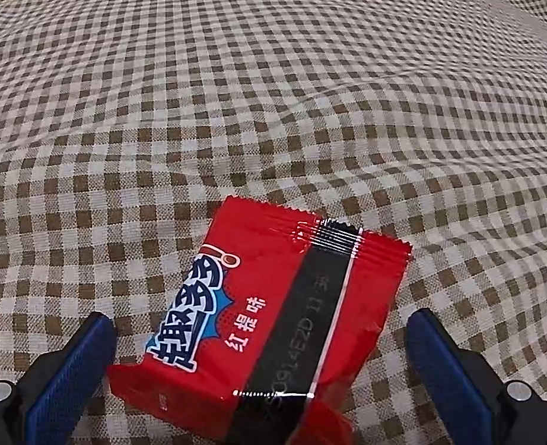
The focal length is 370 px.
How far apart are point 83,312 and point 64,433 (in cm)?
4.3

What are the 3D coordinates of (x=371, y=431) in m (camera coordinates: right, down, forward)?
(0.028, 0.059, 0.089)

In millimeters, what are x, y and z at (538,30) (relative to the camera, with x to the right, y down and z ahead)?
(353, -248, 336)

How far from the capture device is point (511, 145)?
0.558ft

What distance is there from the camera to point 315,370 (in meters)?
0.083

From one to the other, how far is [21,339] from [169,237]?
0.203 ft

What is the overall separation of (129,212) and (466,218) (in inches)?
5.18

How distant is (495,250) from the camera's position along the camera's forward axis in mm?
128

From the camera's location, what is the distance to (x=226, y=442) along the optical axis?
0.082 metres

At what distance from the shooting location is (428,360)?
0.090 metres

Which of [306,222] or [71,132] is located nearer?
[306,222]

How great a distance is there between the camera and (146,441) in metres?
0.081

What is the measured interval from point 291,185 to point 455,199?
7.1 cm

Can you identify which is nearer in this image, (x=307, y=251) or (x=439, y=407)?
(x=439, y=407)

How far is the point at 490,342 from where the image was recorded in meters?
0.106

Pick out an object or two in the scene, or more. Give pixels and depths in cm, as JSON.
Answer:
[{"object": "checked bed cover", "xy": [323, 63], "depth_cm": 19.1}, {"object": "brown-and-cream checked bedspread", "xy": [264, 81], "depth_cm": 17.6}, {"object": "red snack wrapper", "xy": [264, 325], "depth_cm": 9.0}]

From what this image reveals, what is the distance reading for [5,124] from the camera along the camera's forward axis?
147mm

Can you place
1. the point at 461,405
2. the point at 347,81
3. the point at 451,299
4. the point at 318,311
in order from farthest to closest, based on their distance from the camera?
1. the point at 347,81
2. the point at 451,299
3. the point at 318,311
4. the point at 461,405
